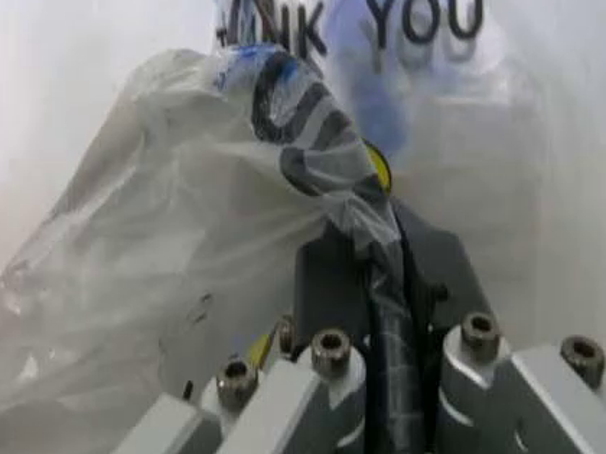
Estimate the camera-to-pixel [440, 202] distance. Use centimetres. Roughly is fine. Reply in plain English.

I'd estimate 34 cm.

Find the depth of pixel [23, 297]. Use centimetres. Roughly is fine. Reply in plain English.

18 cm or so.

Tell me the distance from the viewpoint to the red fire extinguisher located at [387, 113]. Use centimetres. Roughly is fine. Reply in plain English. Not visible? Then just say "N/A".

N/A

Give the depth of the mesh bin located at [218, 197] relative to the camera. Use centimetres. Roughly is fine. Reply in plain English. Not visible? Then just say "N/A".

N/A

